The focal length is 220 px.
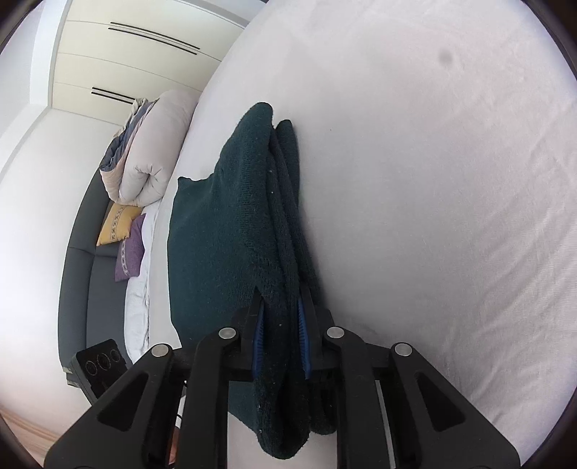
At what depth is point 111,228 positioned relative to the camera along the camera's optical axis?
1.33 m

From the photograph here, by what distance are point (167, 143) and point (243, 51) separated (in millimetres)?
764

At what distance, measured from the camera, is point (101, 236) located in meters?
1.38

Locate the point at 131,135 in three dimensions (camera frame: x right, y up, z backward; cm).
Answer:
(-89.6, 59.6, -100.9)

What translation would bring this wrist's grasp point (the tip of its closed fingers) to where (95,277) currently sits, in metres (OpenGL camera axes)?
(-1.558, -0.313, -1.222)

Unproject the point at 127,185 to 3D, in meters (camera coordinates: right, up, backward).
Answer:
(-0.967, 0.312, -1.122)

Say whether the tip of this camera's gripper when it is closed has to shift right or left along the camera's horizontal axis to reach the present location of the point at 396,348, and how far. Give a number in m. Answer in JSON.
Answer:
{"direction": "right", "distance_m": 0.047}

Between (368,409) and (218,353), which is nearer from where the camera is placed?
(368,409)

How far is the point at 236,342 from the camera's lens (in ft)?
0.28

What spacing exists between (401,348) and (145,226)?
1.53m

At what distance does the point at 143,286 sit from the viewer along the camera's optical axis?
1.14 metres

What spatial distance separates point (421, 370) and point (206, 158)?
1.770 feet

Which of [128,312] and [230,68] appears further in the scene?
[128,312]

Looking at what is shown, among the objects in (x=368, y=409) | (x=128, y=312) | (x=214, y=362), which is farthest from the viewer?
(x=128, y=312)

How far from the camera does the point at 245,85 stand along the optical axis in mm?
371

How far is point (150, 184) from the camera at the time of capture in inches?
45.00

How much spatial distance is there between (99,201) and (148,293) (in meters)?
1.18

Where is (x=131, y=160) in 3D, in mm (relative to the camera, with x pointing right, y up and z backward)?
(-840, 420, -981)

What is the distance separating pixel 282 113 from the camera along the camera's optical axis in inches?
8.72

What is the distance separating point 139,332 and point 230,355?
1.36 metres

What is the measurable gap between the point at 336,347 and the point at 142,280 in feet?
4.61

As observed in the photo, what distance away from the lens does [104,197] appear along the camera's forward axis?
1.56 meters

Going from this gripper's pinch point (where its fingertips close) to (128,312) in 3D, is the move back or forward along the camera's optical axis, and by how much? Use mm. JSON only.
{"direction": "forward", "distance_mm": 1001}

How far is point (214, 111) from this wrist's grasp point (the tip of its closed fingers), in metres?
0.64

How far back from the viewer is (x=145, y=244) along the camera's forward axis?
1234 millimetres

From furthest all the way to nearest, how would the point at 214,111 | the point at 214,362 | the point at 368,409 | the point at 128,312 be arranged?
1. the point at 128,312
2. the point at 214,111
3. the point at 214,362
4. the point at 368,409

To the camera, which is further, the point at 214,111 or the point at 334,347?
the point at 214,111
